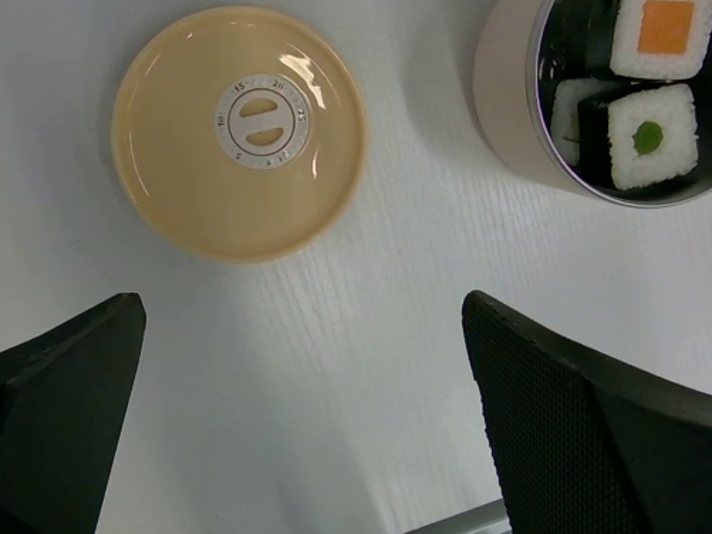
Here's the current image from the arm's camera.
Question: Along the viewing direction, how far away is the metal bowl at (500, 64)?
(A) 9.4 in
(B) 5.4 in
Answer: (A)

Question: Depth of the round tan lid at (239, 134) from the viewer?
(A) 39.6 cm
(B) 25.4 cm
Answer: (B)

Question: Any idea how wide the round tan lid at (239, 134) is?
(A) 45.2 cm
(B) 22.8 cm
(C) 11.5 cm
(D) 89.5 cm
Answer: (C)

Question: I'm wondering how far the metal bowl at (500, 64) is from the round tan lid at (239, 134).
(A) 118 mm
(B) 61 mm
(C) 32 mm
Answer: (A)

